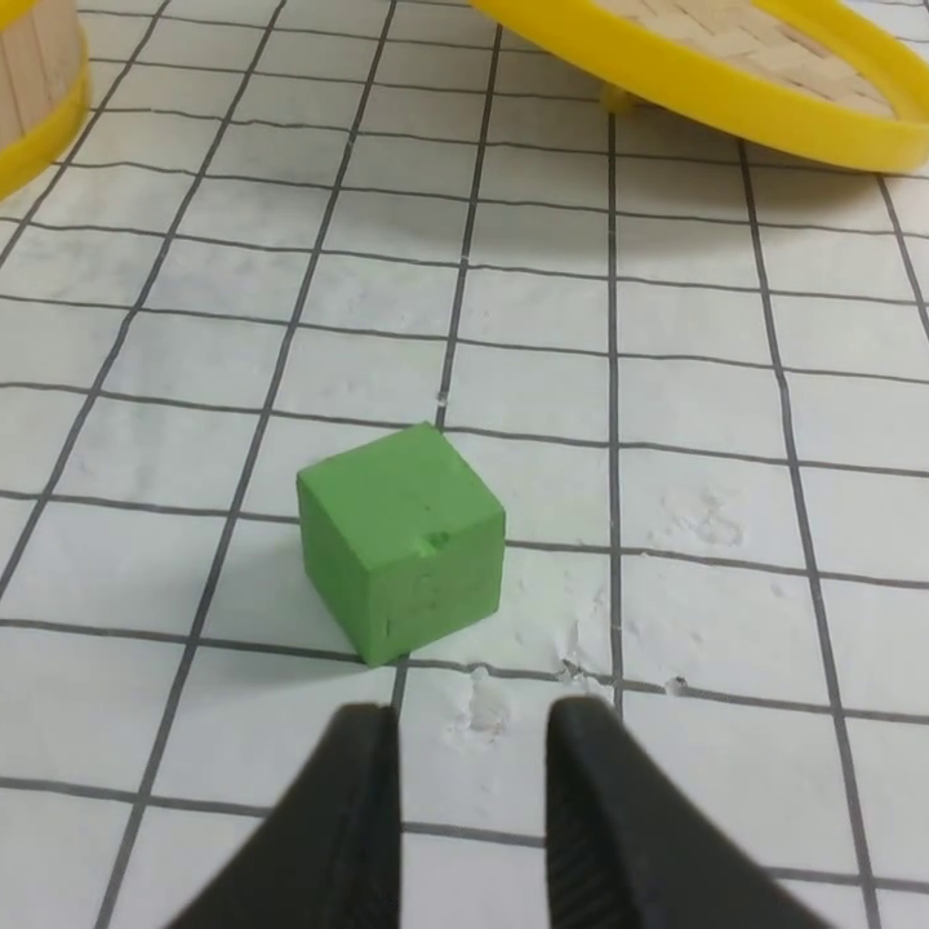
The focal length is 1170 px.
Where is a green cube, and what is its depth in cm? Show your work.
Location: (399, 536)
Edges: (360, 446), (449, 634)
Size in pixels = sqrt((449 - 360)**2 + (634 - 446)**2) = 208 px
Real size ~ 4.7 cm
Distance from the camera = focal length * real size / size in pixels = 1170 * 4.7 / 208 = 26.4 cm
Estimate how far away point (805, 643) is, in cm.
27.2
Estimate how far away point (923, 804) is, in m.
0.24
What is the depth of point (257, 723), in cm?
25.3
